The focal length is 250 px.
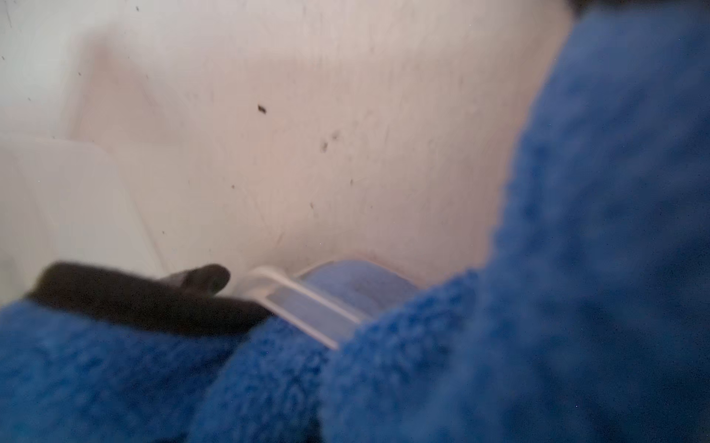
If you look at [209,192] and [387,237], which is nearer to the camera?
[387,237]

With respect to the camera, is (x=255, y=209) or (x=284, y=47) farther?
(x=255, y=209)

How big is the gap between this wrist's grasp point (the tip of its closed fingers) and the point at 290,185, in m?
0.069

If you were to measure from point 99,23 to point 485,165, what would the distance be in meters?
0.222

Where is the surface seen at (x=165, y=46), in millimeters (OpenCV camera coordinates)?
(-89, -82, 124)

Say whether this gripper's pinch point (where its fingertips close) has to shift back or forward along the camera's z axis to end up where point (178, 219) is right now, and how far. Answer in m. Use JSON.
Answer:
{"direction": "forward", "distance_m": 0.048}

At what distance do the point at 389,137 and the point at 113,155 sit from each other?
0.187 metres

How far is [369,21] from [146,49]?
5.00 inches

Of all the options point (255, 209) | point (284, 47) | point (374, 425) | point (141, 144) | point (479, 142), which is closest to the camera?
point (374, 425)

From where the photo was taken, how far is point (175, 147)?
0.439 feet

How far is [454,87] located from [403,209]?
0.121 ft

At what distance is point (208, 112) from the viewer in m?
0.119

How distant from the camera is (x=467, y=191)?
0.246ft

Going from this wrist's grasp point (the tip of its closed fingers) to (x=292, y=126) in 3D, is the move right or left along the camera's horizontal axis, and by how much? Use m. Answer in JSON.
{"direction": "left", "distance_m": 0.021}

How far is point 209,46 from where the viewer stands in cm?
11.2

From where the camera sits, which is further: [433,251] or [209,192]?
[209,192]

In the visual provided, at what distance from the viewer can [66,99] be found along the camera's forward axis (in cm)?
18.2

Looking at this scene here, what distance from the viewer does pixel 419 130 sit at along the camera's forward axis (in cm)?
7.8

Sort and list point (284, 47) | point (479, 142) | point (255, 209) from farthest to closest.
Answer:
1. point (255, 209)
2. point (284, 47)
3. point (479, 142)

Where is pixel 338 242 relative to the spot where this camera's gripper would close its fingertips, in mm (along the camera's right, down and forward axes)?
(-2, -43, 3)

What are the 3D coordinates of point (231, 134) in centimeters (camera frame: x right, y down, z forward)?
(-5.1, -3.8, 11.4)

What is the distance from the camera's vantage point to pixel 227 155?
117 millimetres

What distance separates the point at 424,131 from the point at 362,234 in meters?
0.039

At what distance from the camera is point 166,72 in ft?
0.417

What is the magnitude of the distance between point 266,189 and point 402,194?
0.060 metres

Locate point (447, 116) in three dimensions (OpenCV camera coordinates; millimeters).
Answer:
(31, -29, 74)

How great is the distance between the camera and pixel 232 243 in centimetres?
12.6
